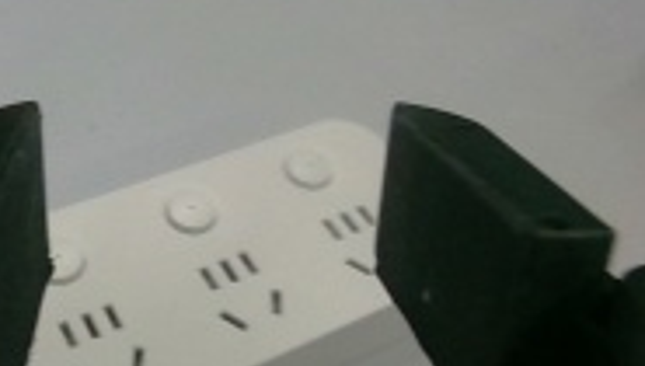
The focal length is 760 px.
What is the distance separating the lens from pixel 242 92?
303mm

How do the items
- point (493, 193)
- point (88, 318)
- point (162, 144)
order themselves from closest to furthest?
point (493, 193)
point (88, 318)
point (162, 144)

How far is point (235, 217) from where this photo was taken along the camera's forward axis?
0.226m

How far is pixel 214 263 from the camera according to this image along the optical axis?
21.5 centimetres

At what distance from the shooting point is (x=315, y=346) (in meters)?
0.211

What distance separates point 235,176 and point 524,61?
0.558ft

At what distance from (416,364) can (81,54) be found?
6.87 inches

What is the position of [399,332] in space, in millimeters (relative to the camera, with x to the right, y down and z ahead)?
(22, 46, 241)

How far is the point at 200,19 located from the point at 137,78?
0.155 ft

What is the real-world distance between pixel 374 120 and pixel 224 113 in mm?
59

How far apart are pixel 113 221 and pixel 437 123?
132mm

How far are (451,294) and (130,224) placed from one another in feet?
0.456

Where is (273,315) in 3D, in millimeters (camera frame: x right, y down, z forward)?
(-14, 36, 209)

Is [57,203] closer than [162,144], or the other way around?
[57,203]

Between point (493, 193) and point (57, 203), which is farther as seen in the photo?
point (57, 203)

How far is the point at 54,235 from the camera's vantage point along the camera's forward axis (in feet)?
0.675

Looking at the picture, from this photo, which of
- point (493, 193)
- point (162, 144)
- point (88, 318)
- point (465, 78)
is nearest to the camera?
point (493, 193)

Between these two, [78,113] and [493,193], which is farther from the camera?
[78,113]

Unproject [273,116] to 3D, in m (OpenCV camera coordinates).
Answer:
(-0.020, -0.026, 0.298)

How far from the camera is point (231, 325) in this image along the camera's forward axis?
0.204 m

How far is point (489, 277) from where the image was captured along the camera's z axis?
88mm

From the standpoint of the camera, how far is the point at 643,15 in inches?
15.42

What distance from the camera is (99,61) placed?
0.297m
